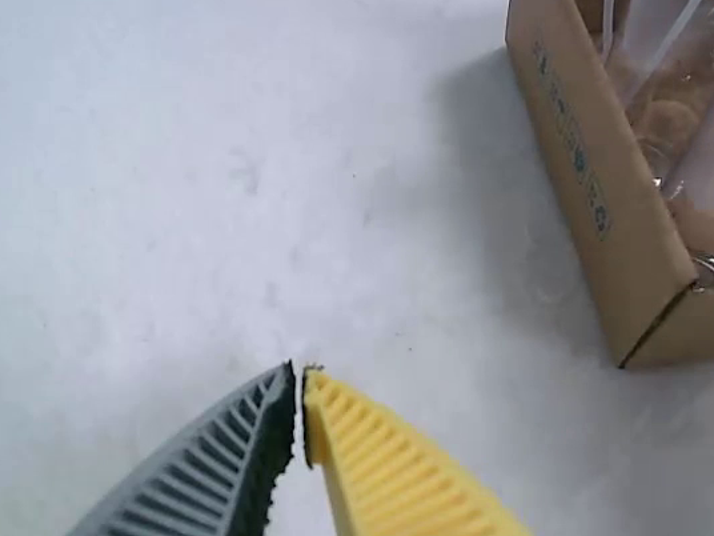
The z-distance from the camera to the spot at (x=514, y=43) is 25 cm.
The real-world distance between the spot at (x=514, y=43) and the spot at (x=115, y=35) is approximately 19 cm.
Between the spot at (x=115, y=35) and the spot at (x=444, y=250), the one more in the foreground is the spot at (x=444, y=250).
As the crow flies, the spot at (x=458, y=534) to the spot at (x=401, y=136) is 17 cm.
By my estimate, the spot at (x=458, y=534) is 9 cm from the camera.
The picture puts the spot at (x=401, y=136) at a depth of 24 cm.
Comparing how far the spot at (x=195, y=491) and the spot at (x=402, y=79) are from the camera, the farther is the spot at (x=402, y=79).
